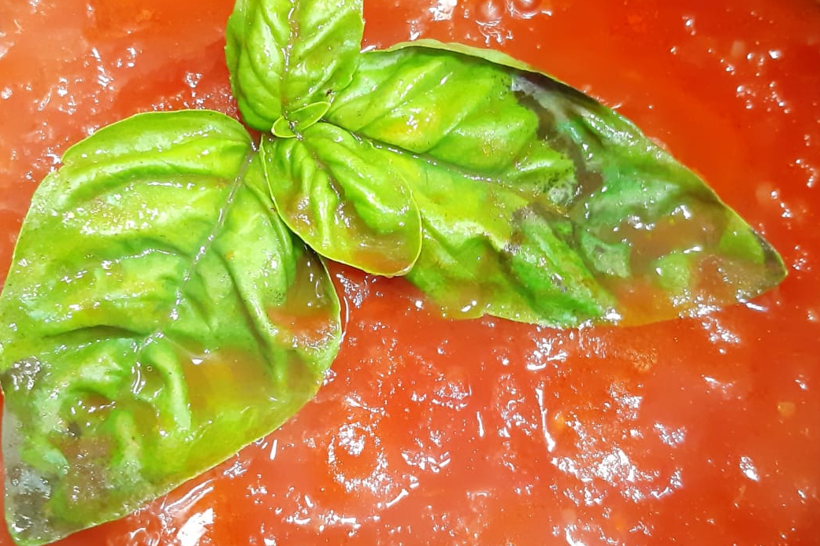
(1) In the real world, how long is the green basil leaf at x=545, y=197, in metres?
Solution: It comes to about 0.069 metres.
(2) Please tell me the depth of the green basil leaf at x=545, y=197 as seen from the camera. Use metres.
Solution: About 0.238 metres.
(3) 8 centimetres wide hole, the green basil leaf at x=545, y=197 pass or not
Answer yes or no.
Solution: Yes.
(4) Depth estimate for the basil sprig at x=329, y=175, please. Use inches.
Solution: Depth: 9.2 inches.
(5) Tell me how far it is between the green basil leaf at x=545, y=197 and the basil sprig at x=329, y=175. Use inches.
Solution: They're about 1.3 inches apart.
